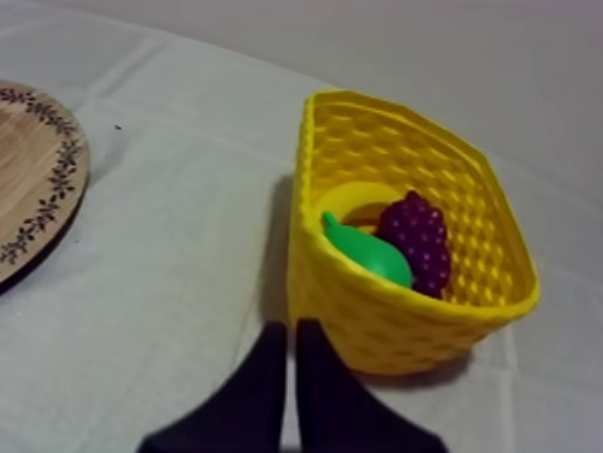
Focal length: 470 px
estimated depth of the pear at x=368, y=251 = 31.9 cm
distance from camera to point x=112, y=180 = 37.8 cm
depth order point x=76, y=233 vs point x=76, y=429 - farther = Point x=76, y=233
point x=383, y=384 range from camera = 32.0 cm
point x=68, y=212 range from camera = 32.0 cm
depth to point x=526, y=157 = 66.3 cm
Euclidean distance point x=383, y=384 to the pear at x=368, y=251 = 9.8 cm
